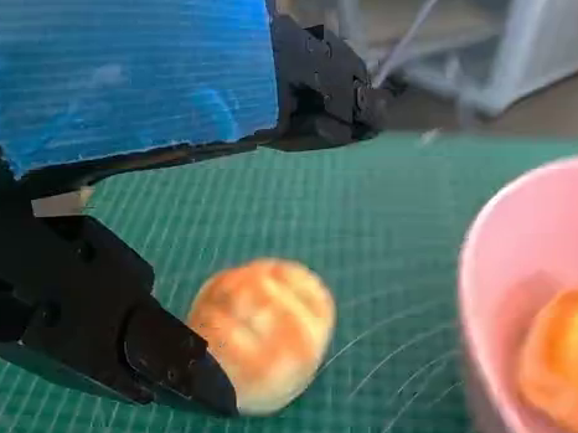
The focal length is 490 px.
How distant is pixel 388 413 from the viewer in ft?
0.79

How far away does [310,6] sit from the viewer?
1.14 m

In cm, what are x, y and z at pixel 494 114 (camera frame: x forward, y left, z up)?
(144.3, -60.5, 30.1)

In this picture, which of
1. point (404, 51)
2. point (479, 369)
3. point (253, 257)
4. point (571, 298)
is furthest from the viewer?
point (404, 51)

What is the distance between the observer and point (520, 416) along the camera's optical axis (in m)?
0.22

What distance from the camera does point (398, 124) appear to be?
4.677 feet

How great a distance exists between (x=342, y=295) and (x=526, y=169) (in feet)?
0.62

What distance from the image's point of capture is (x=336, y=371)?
25.6 cm

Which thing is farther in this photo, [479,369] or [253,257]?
[253,257]

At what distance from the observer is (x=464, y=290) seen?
18.0 cm

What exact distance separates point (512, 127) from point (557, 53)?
26.3 cm

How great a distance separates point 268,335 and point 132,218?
6.49 inches

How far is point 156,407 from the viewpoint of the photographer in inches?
9.58

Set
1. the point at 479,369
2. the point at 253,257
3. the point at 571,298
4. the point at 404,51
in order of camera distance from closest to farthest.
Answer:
the point at 479,369
the point at 571,298
the point at 253,257
the point at 404,51

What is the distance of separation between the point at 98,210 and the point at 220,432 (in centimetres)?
18.8

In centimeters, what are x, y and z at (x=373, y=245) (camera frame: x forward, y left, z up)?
(31.9, -5.5, -1.9)

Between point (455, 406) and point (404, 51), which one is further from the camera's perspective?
point (404, 51)

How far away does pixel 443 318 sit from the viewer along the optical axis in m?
0.28

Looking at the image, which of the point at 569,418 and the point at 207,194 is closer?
the point at 569,418

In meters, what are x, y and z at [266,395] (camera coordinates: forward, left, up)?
(0.221, 0.011, -0.081)

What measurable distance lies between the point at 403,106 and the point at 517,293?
52.61 inches

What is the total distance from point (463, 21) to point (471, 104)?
12.53 inches

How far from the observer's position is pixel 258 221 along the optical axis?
1.108 ft
